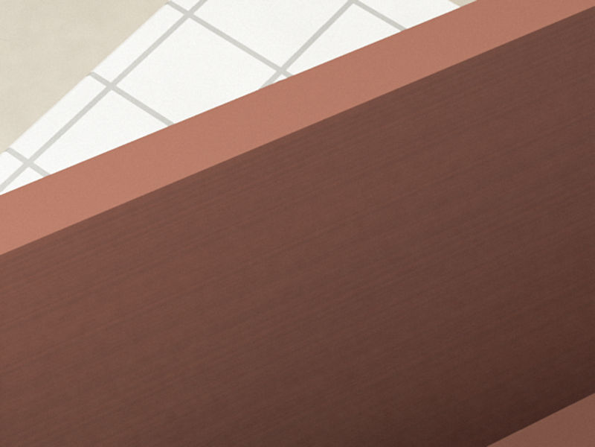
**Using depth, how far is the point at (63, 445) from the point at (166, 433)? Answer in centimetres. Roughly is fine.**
3cm

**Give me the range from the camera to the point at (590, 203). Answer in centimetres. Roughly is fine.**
45cm

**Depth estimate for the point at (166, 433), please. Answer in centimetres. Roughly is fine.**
43cm

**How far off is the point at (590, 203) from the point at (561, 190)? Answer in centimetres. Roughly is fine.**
2cm

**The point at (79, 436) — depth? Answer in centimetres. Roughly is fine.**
41cm

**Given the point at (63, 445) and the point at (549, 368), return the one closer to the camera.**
the point at (63, 445)

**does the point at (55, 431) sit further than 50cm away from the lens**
no

